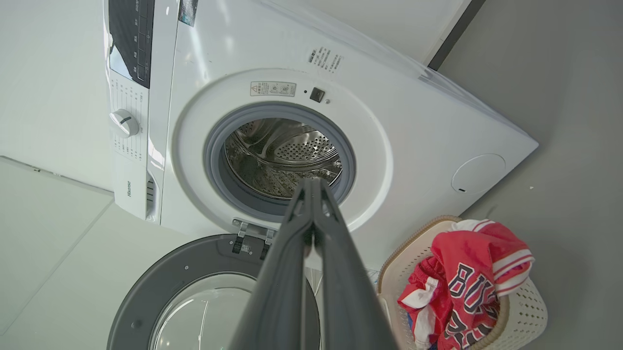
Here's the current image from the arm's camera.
pixel (567, 51) depth (from camera) ... 20 inches
depth of pixel (395, 264) ... 24 inches
farther target (pixel (337, 123), pixel (294, 51)) ... pixel (337, 123)
d(pixel (395, 264), pixel (567, 51)) ... 25 inches
closer: pixel (294, 107) or pixel (191, 176) ... pixel (294, 107)
